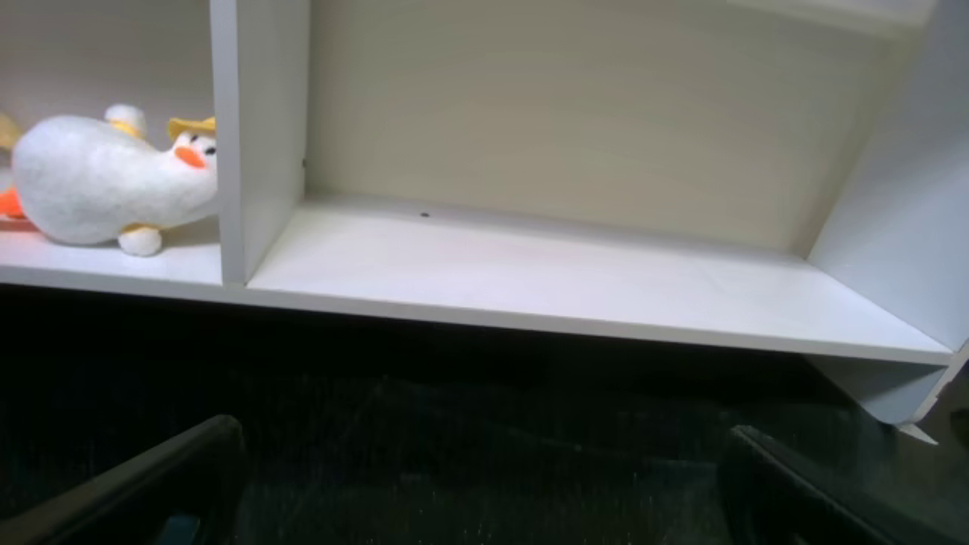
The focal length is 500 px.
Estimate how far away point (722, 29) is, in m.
0.441
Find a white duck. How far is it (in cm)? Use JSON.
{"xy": [106, 189], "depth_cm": 29.3}
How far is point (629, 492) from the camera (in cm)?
32.8
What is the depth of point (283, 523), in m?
0.271
